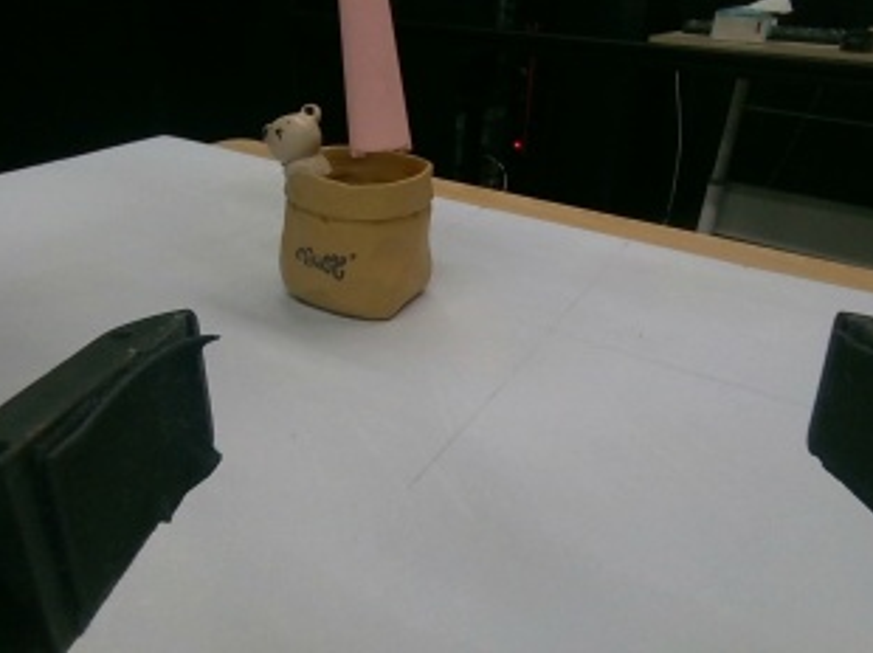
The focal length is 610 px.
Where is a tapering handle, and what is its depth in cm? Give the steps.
Position in the image: (370, 68)
Edge pixels: (345, 66), (398, 62)
Apparent size = sqrt((398 - 345)**2 + (66 - 62)**2) = 53 px
Actual size ~ 2.5 cm
Distance = focal length * actual size / apparent size = 610 * 2.5 / 53 = 28.8 cm
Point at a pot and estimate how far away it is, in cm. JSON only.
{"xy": [356, 237], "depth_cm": 30.5}
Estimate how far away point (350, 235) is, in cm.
30.4
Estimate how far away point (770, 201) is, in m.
1.573
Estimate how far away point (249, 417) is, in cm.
25.6
